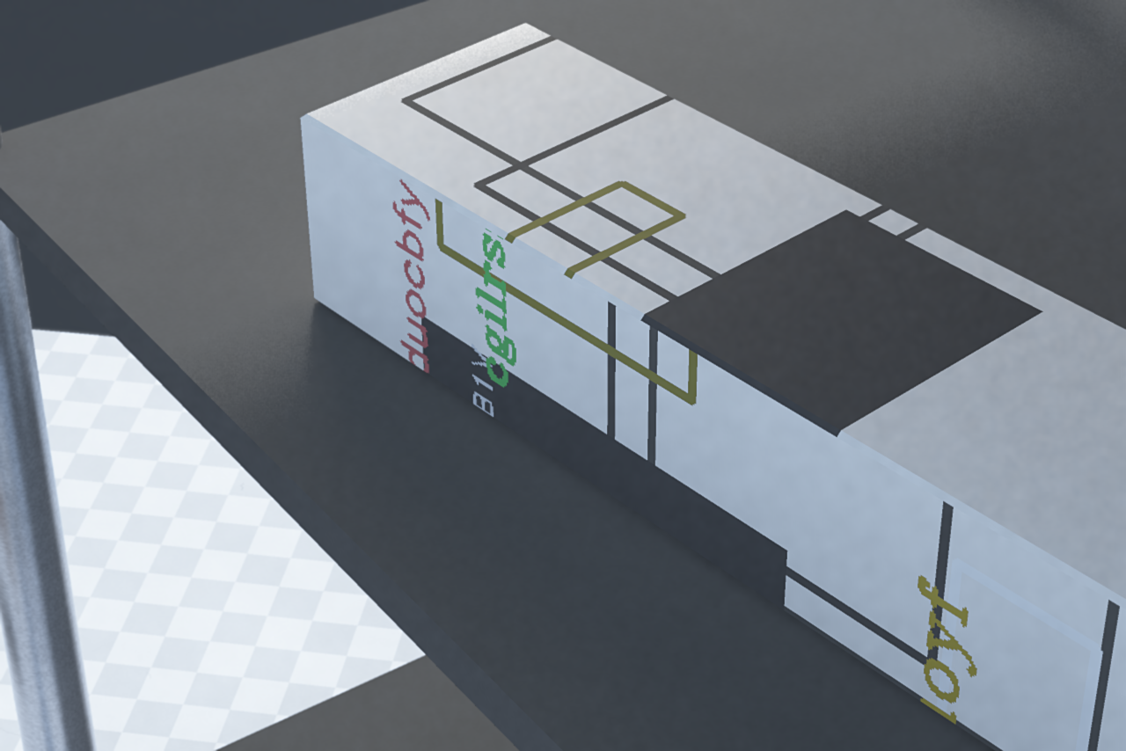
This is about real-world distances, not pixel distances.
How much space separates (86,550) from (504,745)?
0.474 feet

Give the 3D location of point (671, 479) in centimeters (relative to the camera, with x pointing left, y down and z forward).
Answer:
(-1.6, 1.6, 37.5)

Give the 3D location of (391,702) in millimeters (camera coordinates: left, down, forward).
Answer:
(43, 81, 616)

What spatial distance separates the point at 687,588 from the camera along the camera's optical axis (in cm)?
37.1

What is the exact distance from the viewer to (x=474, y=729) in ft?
1.995

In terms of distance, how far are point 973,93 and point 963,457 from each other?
0.578 feet

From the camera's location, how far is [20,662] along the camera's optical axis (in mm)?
548

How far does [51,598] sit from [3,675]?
108 mm

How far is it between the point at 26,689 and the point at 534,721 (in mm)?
235

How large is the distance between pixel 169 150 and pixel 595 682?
0.172 metres

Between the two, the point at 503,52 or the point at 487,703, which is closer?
the point at 487,703

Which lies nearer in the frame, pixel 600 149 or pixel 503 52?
pixel 600 149

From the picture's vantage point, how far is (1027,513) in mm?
325

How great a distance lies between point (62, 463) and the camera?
28.01 inches

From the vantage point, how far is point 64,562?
0.539 meters

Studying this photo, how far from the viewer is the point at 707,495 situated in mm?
369

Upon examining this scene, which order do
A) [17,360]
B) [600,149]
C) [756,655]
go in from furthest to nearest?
[17,360] > [600,149] > [756,655]

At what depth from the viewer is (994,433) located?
1.115 ft

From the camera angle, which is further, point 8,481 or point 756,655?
point 8,481

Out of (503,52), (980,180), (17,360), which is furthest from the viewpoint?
(17,360)

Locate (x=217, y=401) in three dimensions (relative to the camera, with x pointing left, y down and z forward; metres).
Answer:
(0.057, 0.004, 0.412)

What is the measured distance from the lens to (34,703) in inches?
21.81

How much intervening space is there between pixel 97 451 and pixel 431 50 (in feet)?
0.809
